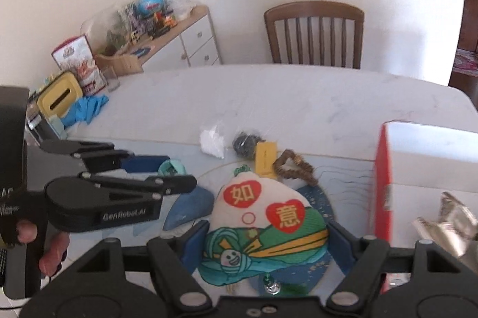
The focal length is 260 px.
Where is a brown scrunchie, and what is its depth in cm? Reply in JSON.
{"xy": [305, 172], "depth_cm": 34.0}
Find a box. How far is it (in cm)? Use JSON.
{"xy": [422, 161], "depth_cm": 29.7}
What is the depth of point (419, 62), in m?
1.078
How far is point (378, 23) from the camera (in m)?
1.001
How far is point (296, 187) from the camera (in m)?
0.368
